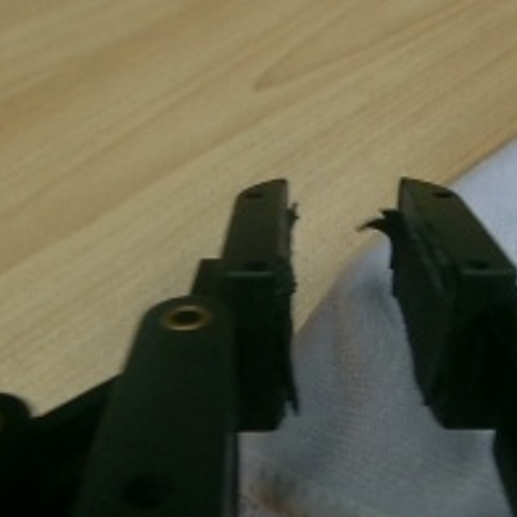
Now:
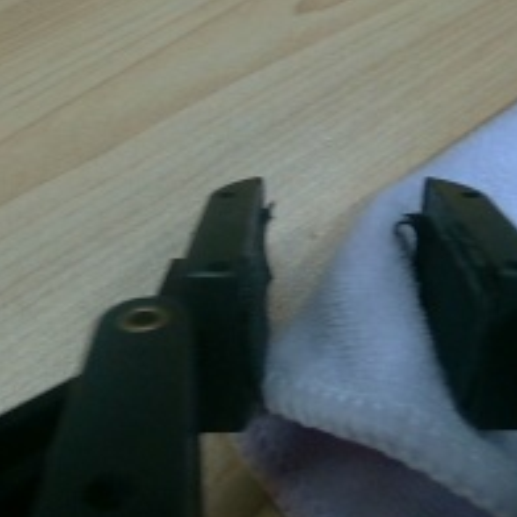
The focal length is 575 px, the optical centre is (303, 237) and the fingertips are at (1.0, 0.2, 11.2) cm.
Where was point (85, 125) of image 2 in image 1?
[72, 199]
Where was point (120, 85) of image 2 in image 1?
[101, 163]
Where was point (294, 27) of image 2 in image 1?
[253, 103]
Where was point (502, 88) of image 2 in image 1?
[439, 147]
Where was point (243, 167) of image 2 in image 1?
[209, 231]
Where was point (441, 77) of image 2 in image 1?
[384, 140]
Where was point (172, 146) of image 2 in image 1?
[147, 214]
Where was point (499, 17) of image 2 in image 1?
[437, 82]
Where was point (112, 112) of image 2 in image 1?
[94, 186]
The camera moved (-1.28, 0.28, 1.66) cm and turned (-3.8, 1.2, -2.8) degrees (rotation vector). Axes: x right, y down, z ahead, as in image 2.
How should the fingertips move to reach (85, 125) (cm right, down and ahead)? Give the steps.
In image 1: (72, 199)
Lens distortion: small
Corrected for the turn = (72, 199) rotated by (3.8, -1.2, 2.8) degrees = (59, 148)
Disparity in x = 59 − 85 = -26 px
Pixels from centre = 59 − 303 = -244 px
Depth = (focal length × move right − pixels from centre × move ahead) / disparity = (575 × (-1.28) − (-244) × 1.66) / (-26) = (-736 − (-405.04)) / (-26) = -330.96 / (-26) = 12.7 cm
Right of the camera = (x − centre x) × depth / focal length = (85 − 303) × 12.7 / 575 = -4.8 cm
Down from the camera = (y − centre y) × depth / focal length = (125 − 237) × 12.7 / 575 = -2.5 cm
From the fingertips = (right, down, depth) − fingertips = (-4.8, -2.5, 12.7) − (1.0, 0.2, 11.2) = (-5.8, -2.7, 1.5) cm
Between the fingers? no
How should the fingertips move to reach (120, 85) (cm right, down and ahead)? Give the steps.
In image 1: (101, 163)
Lens distortion: small
Corrected for the turn = (101, 163) rotated by (3.8, -1.2, 2.8) degrees = (90, 113)
Disparity in x = 90 − 120 = -30 px
Pixels from centre = 90 − 303 = -213 px
Depth = (focal length × move right − pixels from centre × move ahead) / disparity = (575 × (-1.28) − (-213) × 1.66) / (-30) = (-736 − (-353.58)) / (-30) = -382.42 / (-30) = 12.7 cm
Right of the camera = (x − centre x) × depth / focal length = (120 − 303) × 12.7 / 575 = -4.0 cm
Down from the camera = (y − centre y) × depth / focal length = (85 − 237) × 12.7 / 575 = -3.4 cm
From the fingertips = (right, down, depth) − fingertips = (-4.0, -3.4, 12.7) − (1.0, 0.2, 11.2) = (-5.0, -3.6, 1.5) cm
Between the fingers? no
